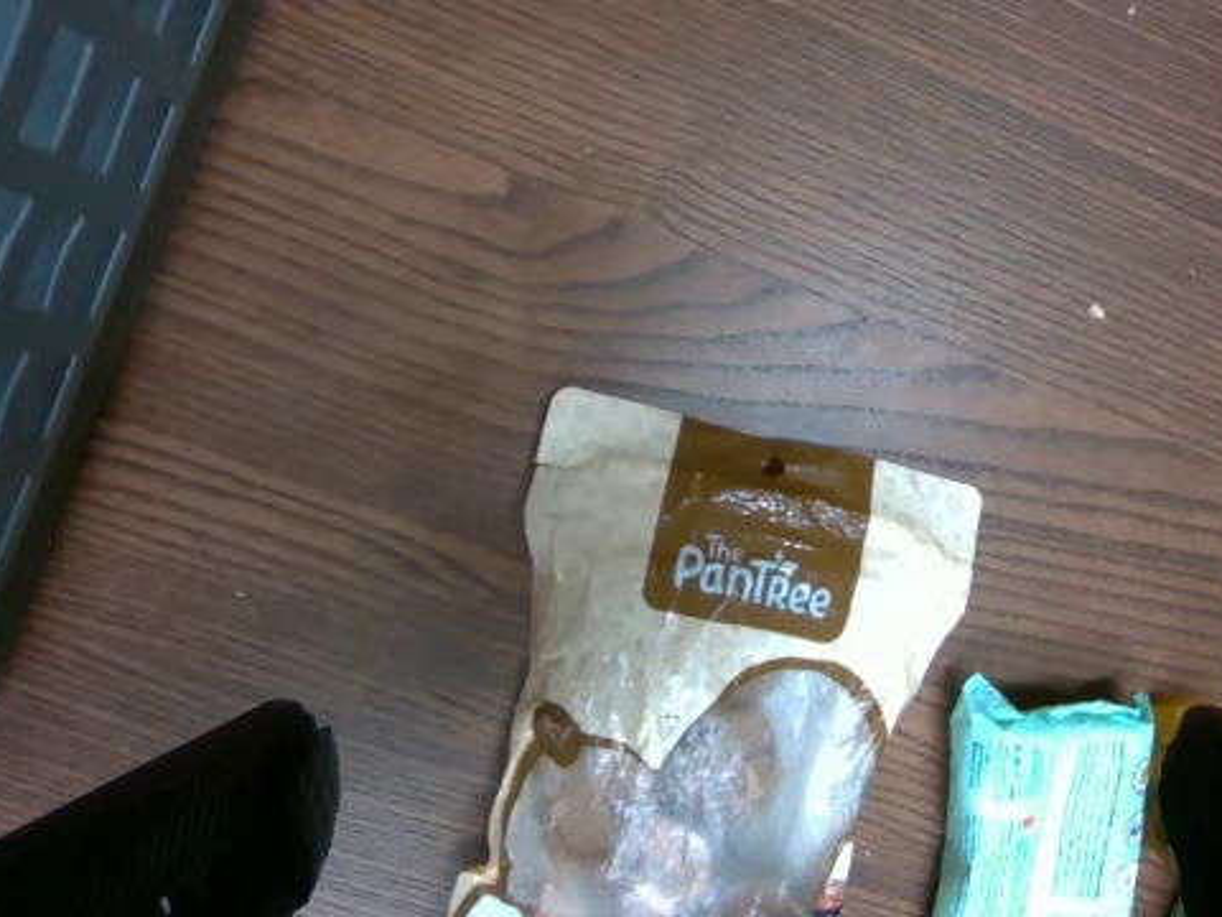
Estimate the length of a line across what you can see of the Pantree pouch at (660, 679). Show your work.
Real size: about 12.7 cm
Edges: (532, 655), (892, 724)
Size in the image = sqrt((892 - 532)^2 + (724 - 655)^2) = 367 px
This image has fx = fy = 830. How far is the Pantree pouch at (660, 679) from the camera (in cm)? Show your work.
Depth = focal length * real size / size in the image = 830 * 12.7 / 367 = 28.7 cm
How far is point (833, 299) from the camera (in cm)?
29.7
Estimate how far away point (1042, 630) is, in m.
0.317
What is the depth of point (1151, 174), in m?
0.309
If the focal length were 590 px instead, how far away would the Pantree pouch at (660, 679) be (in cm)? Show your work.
Depth = focal length * real size / size in the image = 590 * 12.7 / 367 = 20.4 cm
